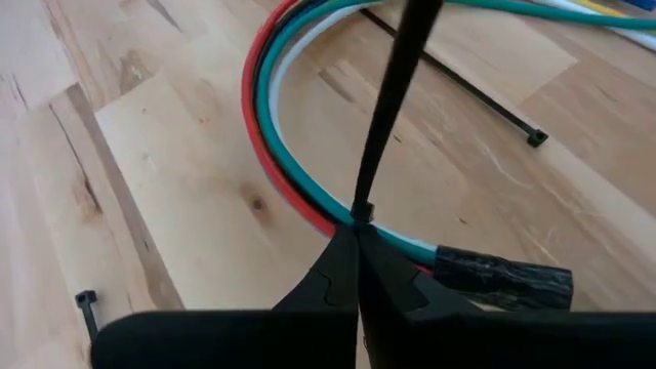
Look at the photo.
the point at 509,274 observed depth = 4.4 in
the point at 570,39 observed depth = 6.7 in
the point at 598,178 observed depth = 5.6 in
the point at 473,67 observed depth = 6.7 in
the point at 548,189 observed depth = 5.6 in
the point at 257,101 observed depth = 6.4 in
